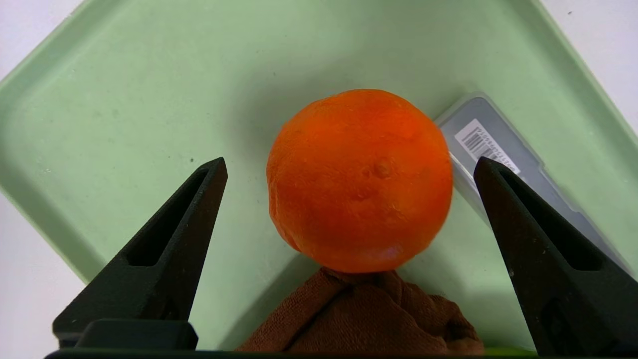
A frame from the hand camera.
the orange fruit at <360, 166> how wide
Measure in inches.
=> 2.5 in
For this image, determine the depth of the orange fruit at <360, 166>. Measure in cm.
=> 10.1 cm
